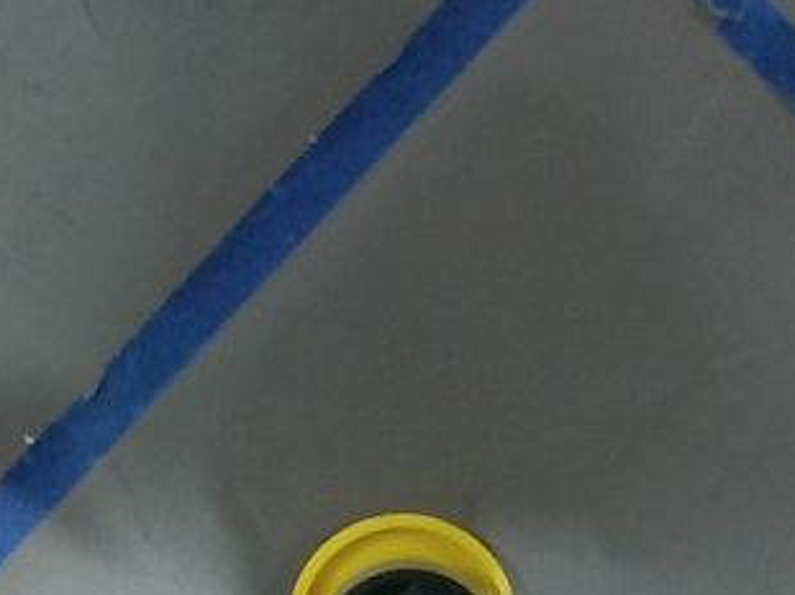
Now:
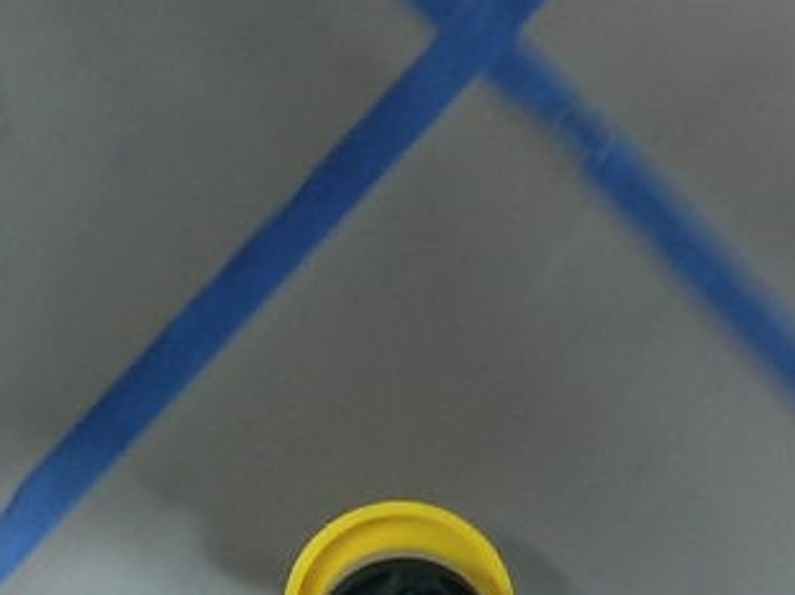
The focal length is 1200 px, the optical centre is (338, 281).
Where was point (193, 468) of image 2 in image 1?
[283, 366]
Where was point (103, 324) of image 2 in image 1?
[185, 208]
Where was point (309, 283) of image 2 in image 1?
[409, 162]
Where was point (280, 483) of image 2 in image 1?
[379, 383]
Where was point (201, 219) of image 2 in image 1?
[291, 91]
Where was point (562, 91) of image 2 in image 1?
out of view
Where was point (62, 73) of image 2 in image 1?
out of view
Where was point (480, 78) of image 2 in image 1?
out of view
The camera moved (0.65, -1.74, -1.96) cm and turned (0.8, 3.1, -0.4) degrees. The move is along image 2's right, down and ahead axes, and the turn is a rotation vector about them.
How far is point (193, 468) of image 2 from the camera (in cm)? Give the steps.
In image 1: (283, 366)
Lens distortion: small
With the camera's turn undone = (283, 366) rotated by (-0.8, -3.1, 0.4) degrees = (217, 383)
Disparity in y = 383 - 468 = -85 px
Pixels from centre = 383 - 281 = 102 px
Depth = (focal length · move down - pixels from centre · move ahead) / disparity = (1200 · (-1.74) - 102 · (-1.96)) / (-85) = (-2088 - (-199.92)) / (-85) = -1888.08 / (-85) = 22.2 cm
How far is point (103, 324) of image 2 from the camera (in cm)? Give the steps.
In image 1: (185, 208)
Lens distortion: small
With the camera's turn undone = (185, 208) rotated by (-0.8, -3.1, 0.4) degrees = (119, 223)
Disparity in y = 223 - 324 = -101 px
Pixels from centre = 223 - 281 = -58 px
Depth = (focal length · move down - pixels from centre · move ahead) / disparity = (1200 · (-1.74) - (-58) · (-1.96)) / (-101) = (-2088 - 113.68) / (-101) = -2201.68 / (-101) = 21.8 cm
